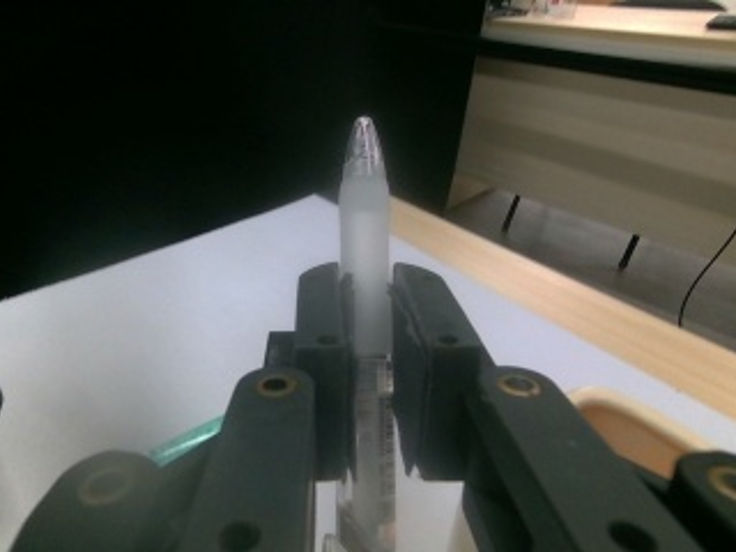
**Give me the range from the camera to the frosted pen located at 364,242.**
roughly 9.5 cm

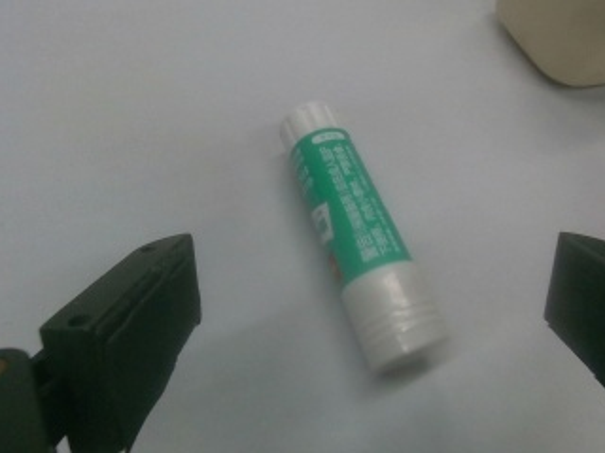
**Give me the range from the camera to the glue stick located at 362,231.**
roughly 12.7 cm

